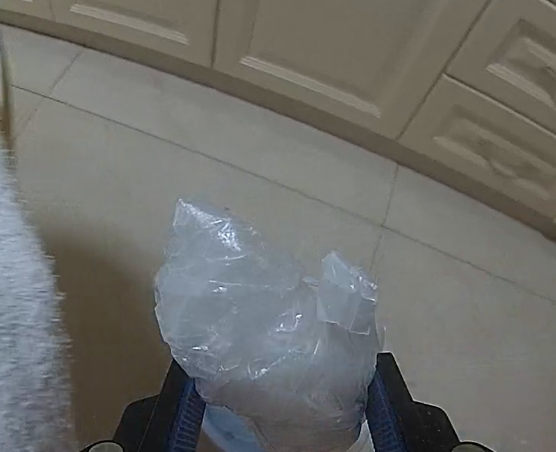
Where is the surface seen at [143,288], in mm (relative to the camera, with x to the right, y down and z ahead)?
(-239, 111, 822)

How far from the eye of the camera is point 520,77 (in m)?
0.678

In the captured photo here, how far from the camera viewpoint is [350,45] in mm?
771

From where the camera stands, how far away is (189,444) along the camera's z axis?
0.089 meters

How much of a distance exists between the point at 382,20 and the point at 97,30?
612 millimetres

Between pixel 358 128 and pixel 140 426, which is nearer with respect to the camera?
pixel 140 426

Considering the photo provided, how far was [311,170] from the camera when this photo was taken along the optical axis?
0.978m

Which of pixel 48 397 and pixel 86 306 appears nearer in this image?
pixel 48 397

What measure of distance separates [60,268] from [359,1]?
687 millimetres

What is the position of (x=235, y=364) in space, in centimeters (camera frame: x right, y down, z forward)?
(-0.9, 2.9, 9.9)

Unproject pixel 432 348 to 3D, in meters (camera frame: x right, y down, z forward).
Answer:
(0.301, 0.237, 0.873)

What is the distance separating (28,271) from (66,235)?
2.609ft

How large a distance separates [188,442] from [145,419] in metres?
0.011

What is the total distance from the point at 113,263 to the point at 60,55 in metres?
0.543

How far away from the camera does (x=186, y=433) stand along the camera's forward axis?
0.089 meters

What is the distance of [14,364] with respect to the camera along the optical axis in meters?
0.103

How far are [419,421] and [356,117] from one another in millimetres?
887

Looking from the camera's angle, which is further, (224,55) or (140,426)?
(224,55)

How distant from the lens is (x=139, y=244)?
855 millimetres

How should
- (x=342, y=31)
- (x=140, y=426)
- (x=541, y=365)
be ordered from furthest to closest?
(x=541, y=365) > (x=342, y=31) > (x=140, y=426)

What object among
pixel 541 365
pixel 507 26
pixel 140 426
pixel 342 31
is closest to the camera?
pixel 140 426

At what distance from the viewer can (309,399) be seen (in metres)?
0.099

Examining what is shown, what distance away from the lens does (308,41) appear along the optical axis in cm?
79.7
